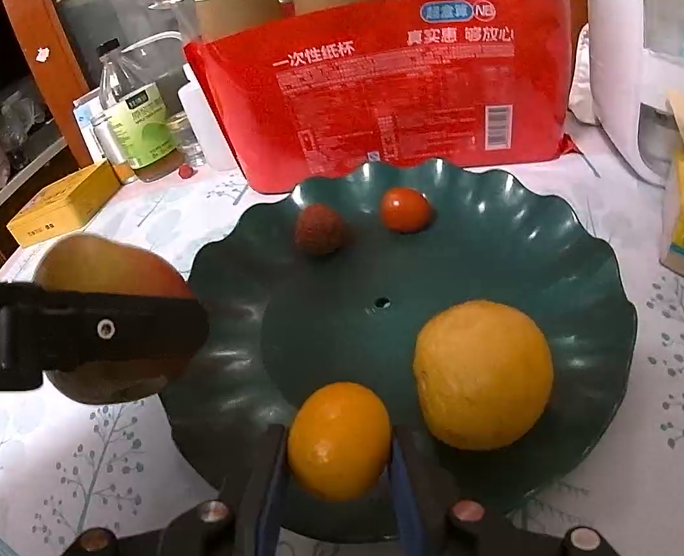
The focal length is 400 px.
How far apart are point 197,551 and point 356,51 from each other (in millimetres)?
268

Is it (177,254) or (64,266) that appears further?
(177,254)

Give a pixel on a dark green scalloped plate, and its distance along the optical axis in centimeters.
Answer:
[499, 263], 20.9 centimeters

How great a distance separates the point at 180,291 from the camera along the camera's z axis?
0.130 meters

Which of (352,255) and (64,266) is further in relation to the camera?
(352,255)

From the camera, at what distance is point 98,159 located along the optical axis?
0.504 meters

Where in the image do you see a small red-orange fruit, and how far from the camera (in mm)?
(405, 210), 233 mm

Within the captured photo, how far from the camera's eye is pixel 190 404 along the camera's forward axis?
165 millimetres

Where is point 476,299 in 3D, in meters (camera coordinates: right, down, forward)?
(0.068, 0.010, 0.193)

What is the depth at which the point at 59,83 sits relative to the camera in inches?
18.10

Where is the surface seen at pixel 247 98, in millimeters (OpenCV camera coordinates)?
(-66, -130, 257)

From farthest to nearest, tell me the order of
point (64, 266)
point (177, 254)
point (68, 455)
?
1. point (177, 254)
2. point (68, 455)
3. point (64, 266)

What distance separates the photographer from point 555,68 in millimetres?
235

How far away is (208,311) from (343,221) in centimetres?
10.6

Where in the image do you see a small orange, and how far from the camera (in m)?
(340, 441), 0.095 m

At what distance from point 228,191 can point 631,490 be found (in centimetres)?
37.9

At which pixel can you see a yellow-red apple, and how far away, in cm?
(104, 270), 10.7 cm

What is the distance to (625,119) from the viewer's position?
23.7 centimetres

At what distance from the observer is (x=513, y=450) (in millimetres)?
125

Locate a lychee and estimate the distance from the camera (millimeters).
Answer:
(319, 229), 233 millimeters

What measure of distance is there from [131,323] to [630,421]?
19.1cm

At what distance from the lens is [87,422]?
192 millimetres
